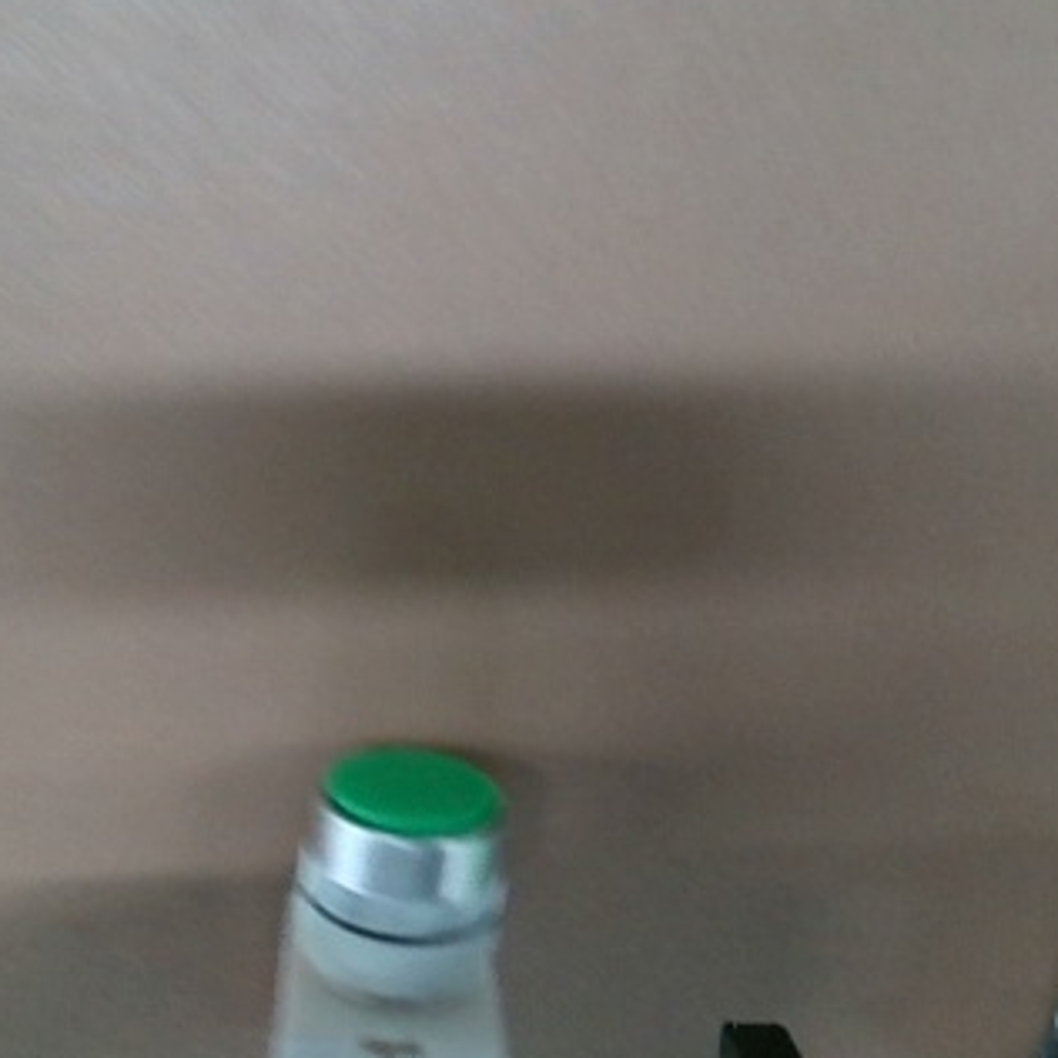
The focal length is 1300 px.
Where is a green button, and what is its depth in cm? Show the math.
Location: (393, 1036)
Edge pixels: (276, 990), (502, 1013)
Apparent size = √((502 − 276)² + (1013 − 990)²) = 227 px
Real size ≈ 3.2 cm
Depth = focal length × real size ÷ apparent size = 1300 × 3.2 ÷ 227 = 18.3 cm
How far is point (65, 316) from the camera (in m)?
0.169
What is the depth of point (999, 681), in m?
0.191
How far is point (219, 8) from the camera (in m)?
0.159
